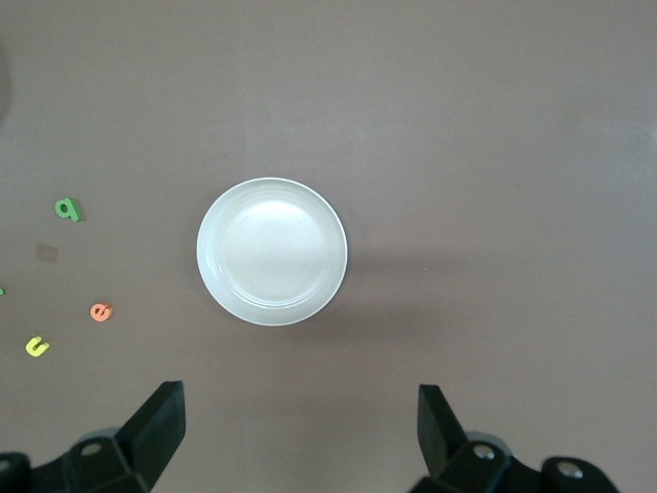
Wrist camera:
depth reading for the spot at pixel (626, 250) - 0.542 m
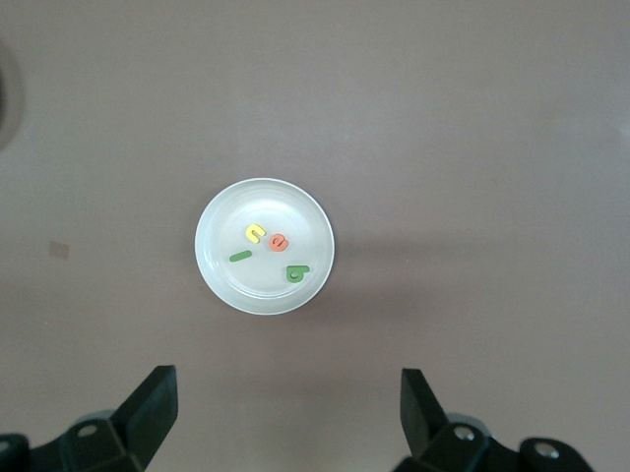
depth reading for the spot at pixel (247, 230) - 0.557 m
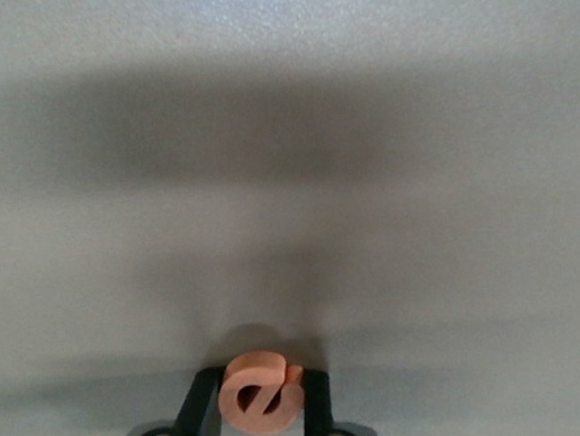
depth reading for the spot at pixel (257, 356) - 0.150 m
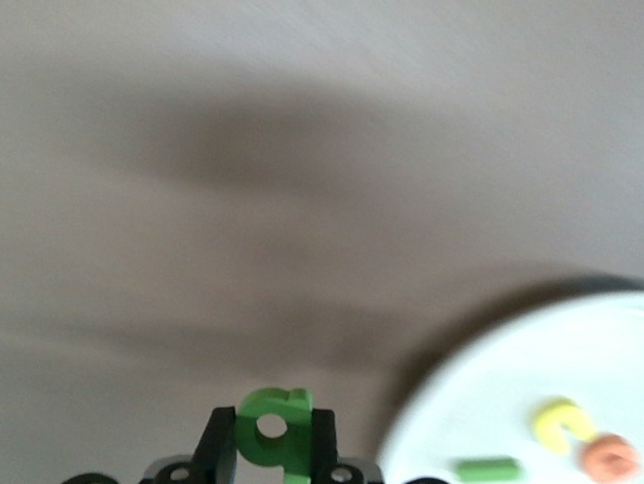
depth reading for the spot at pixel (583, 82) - 0.190 m
